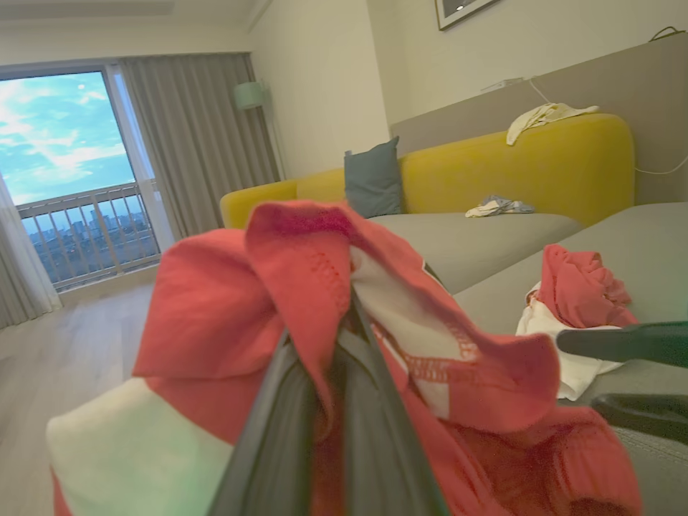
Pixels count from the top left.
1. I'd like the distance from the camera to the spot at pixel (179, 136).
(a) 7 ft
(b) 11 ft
b
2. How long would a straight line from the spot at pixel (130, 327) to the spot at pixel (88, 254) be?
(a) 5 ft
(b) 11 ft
a
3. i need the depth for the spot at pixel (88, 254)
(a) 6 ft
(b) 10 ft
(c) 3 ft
b
